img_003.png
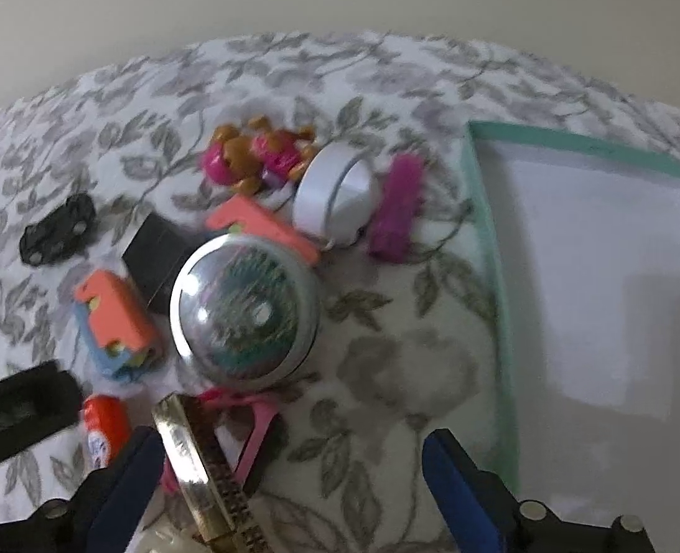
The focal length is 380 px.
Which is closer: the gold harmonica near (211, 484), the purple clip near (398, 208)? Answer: the gold harmonica
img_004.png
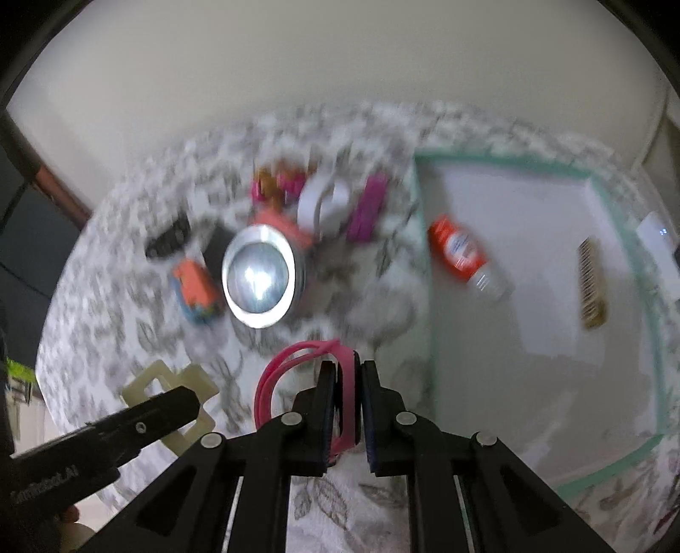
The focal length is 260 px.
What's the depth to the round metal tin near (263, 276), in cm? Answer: 18.3cm
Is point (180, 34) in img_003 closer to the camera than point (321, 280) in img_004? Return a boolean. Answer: false
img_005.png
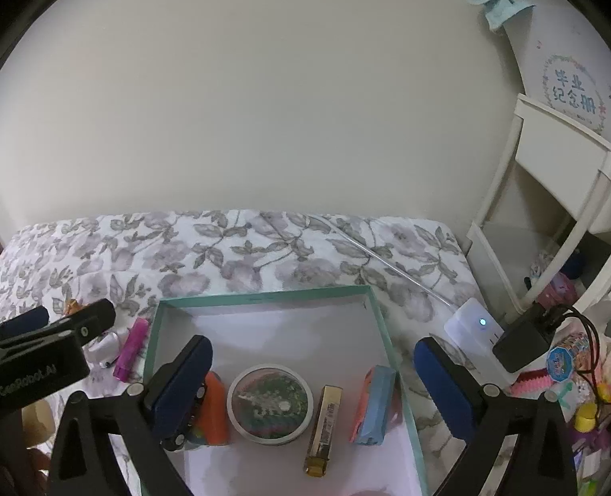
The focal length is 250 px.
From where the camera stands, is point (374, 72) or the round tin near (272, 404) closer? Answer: the round tin near (272, 404)
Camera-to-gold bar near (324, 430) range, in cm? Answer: 15.3cm
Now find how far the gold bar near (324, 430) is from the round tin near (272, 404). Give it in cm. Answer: 4.7cm
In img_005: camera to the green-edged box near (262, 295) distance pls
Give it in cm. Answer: 24.5cm
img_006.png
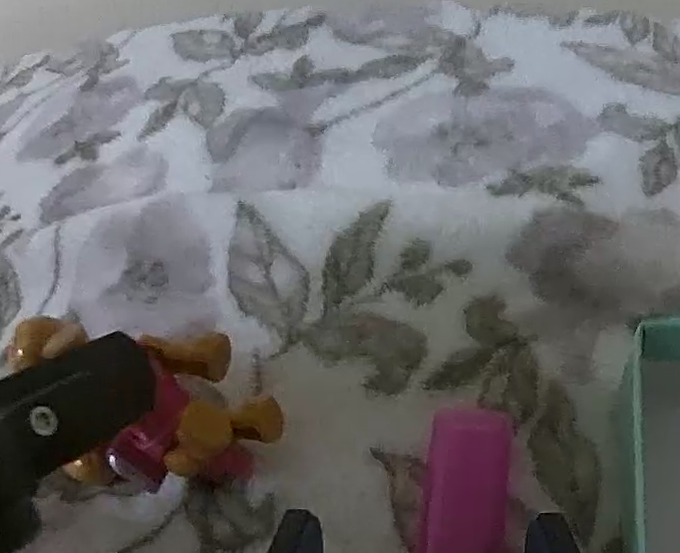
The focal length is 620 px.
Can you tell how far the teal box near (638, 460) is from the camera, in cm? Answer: 10.3cm
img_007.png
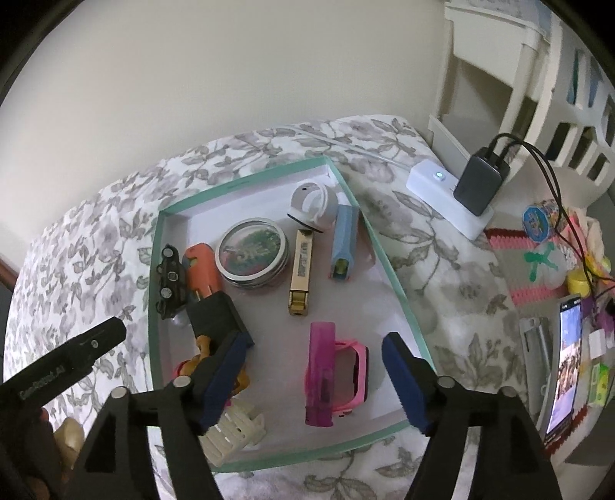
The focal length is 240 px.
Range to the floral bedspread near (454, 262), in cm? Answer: 22.3cm
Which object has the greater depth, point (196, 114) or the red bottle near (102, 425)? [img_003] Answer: point (196, 114)
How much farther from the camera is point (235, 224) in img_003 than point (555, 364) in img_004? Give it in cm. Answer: 6.8cm
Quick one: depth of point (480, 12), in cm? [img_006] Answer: 27.4cm
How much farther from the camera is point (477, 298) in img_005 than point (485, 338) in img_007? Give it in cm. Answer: 9.7cm
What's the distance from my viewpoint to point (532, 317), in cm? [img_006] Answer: 16.3cm
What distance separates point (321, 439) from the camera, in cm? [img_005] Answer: 14.8cm
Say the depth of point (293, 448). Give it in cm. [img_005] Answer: 15.6cm
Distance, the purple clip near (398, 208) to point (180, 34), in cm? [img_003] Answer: 40.2cm
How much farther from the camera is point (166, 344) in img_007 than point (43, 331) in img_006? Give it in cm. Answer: 4.5cm
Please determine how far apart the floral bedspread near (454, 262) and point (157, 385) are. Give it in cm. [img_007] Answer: 32.0cm
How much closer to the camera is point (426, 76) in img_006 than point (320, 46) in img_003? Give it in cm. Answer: 9.6cm
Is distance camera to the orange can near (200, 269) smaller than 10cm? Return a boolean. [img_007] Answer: false
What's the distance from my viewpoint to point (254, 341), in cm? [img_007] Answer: 20.1cm
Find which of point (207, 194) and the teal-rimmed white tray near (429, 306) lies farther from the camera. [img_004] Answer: point (207, 194)
